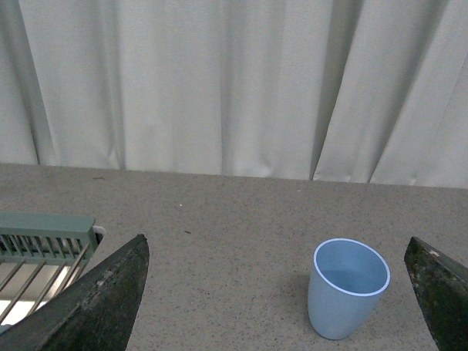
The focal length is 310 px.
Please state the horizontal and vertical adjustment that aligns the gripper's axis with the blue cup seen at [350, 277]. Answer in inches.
right: 4.6, down: 8.2
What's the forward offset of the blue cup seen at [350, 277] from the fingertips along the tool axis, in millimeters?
192
